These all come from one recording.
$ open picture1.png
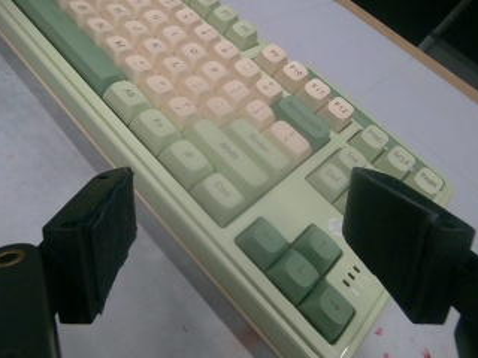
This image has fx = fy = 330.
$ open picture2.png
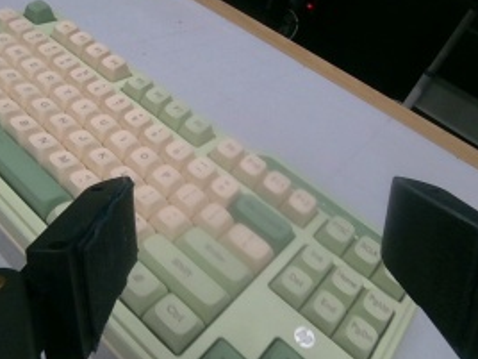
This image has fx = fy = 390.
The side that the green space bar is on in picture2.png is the left.
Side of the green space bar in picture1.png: left.
